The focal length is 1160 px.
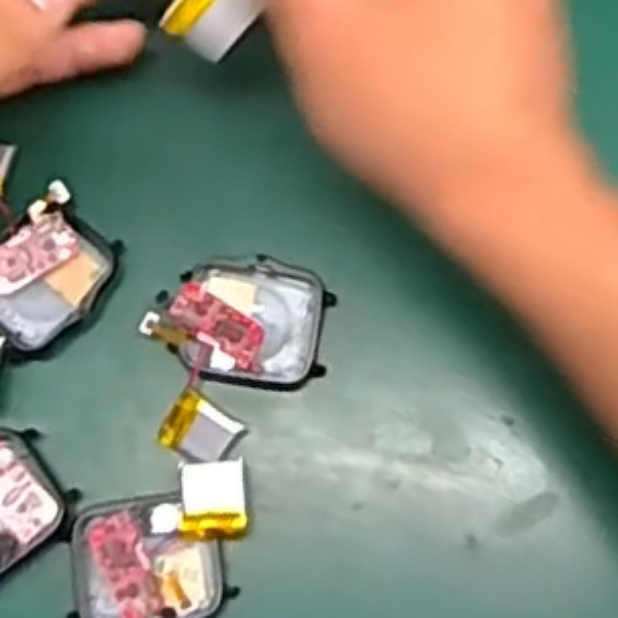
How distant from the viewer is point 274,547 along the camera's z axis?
0.36 meters

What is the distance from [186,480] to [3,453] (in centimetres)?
5.6

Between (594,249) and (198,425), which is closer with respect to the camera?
(594,249)

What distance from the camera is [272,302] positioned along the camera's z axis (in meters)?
0.37

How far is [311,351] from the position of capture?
0.37 metres

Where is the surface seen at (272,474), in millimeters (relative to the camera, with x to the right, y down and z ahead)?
(-11, 51, 366)

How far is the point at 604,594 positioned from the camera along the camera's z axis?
1.173 ft

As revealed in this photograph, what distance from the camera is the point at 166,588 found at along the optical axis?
0.35 metres

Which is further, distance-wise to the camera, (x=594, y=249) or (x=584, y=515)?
(x=584, y=515)

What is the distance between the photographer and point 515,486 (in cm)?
36.4

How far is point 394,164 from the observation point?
29.9 centimetres

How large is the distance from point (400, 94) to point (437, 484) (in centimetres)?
12.9

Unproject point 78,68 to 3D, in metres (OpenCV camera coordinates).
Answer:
(-0.075, -0.078, 0.368)

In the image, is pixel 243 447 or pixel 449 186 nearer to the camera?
pixel 449 186

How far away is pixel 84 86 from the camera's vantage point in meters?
0.38

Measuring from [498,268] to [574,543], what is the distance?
10.8 centimetres

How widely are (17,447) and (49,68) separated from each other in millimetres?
118

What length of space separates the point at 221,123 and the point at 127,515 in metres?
0.13

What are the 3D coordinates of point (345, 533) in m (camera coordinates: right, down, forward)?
(0.011, 0.068, 0.362)

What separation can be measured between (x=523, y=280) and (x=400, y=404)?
8.6cm

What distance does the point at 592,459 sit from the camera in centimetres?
36.7
